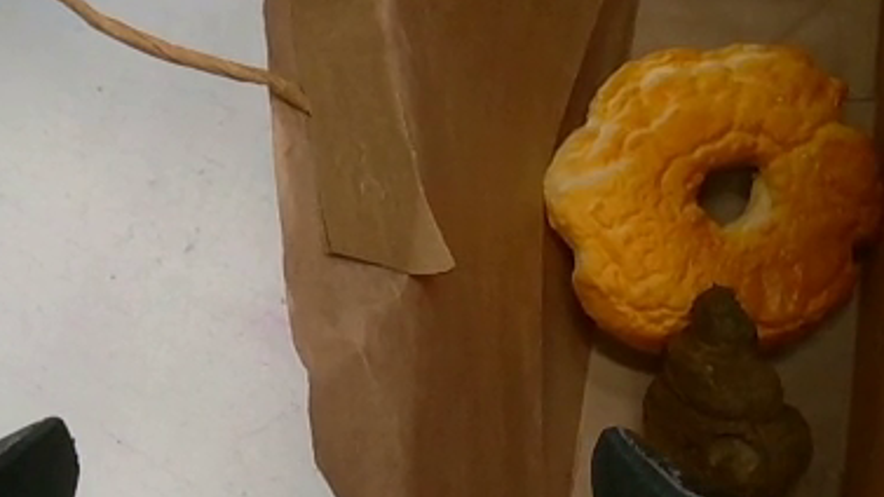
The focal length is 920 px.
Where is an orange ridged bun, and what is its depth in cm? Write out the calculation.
Position in the image: (678, 118)
Endpoints: (547, 203), (880, 190)
Size in pixels = √((880 − 547)² + (203 − 190)²) = 333 px
Physical size ≈ 13.8 cm
Depth = focal length × physical size ÷ size in pixels = 920 × 13.8 ÷ 333 = 38.1 cm
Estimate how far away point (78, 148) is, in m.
0.55
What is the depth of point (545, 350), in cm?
39.8
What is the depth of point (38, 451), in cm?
13.6
